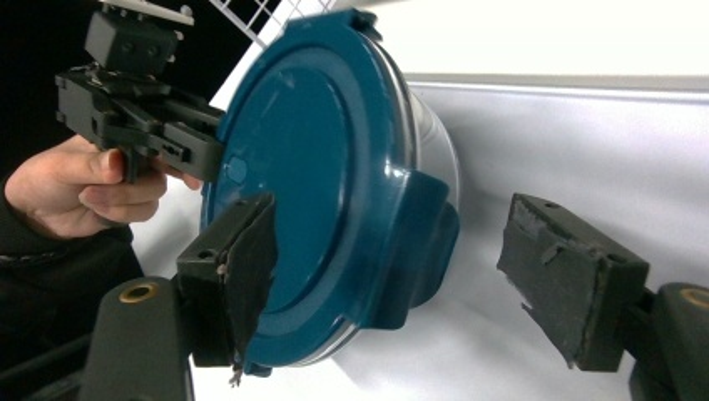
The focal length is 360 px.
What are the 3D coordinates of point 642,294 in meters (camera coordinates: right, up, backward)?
(0.055, -0.018, -0.069)

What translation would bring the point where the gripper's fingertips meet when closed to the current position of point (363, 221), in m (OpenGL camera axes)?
(-0.006, 0.000, -0.004)

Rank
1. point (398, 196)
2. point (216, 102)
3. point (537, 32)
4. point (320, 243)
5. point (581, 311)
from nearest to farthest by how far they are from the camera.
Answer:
point (581, 311) → point (398, 196) → point (320, 243) → point (537, 32) → point (216, 102)

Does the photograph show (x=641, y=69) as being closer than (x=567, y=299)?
No

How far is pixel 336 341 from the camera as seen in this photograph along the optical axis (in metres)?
0.121

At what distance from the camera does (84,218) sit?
0.279m

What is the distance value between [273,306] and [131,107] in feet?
0.536

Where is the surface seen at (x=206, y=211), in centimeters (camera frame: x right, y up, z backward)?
(-8.5, -0.7, -21.0)

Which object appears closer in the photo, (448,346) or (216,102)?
(448,346)

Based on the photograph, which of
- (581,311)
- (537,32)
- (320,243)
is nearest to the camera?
(581,311)

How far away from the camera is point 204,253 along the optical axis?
2.73 inches

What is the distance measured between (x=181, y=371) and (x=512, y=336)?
0.135m

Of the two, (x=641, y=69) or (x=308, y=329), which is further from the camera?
(x=641, y=69)

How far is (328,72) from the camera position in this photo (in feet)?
0.490

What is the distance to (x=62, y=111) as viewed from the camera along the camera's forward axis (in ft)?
0.739

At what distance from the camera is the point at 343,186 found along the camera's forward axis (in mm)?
126

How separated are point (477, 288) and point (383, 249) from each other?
0.079 metres

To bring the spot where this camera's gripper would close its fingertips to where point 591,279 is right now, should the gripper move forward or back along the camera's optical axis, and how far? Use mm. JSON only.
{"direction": "back", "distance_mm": 42}

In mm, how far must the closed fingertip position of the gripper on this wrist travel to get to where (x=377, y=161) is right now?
20

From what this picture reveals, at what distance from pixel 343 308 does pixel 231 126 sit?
0.132 metres

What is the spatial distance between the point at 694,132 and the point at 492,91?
0.097 m

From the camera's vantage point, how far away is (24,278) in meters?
0.296

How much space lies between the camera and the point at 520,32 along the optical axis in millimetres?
203

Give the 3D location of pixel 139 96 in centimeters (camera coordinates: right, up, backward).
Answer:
(-14.2, 6.9, -23.9)

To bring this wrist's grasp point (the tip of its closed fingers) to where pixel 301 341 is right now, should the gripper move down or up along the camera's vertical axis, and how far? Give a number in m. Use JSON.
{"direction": "down", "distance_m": 0.043}

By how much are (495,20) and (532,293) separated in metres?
0.190

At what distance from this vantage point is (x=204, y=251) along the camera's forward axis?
0.069 m
